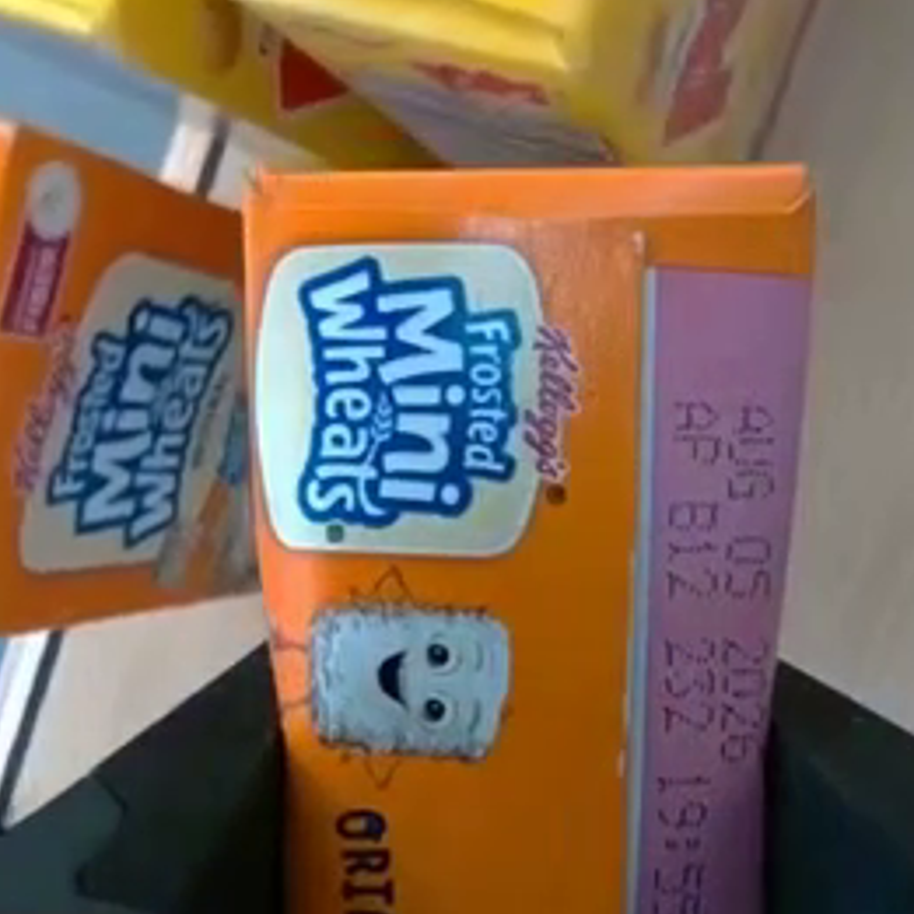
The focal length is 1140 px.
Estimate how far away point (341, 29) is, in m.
0.124
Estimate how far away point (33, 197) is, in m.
0.142
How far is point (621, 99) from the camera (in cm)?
12.3
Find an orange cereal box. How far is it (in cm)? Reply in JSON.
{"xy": [516, 607], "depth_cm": 8.1}
